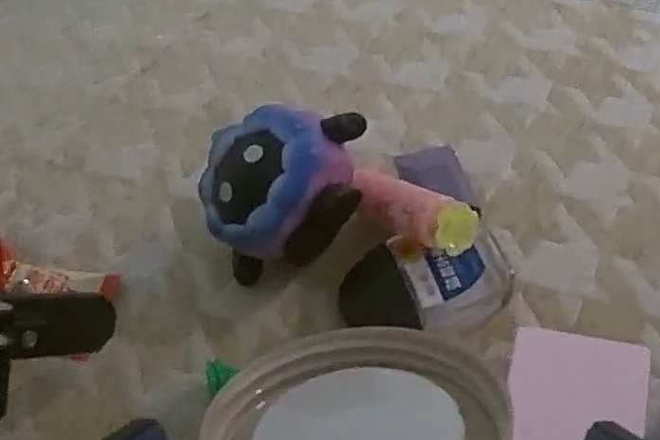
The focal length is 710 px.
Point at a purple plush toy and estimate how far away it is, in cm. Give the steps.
Position in the image: (276, 185)
Opposite edges: (198, 190), (360, 202)
Apparent span = √((360 − 198)² + (202 − 190)²) = 162 px
True span ≈ 5.2 cm
Distance = focal length × true span ÷ apparent span = 710 × 5.2 ÷ 162 = 22.8 cm
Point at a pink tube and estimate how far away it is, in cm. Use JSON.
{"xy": [432, 219], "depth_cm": 20.8}
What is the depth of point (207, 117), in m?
0.29
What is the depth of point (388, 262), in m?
0.22
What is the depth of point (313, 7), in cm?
34.3
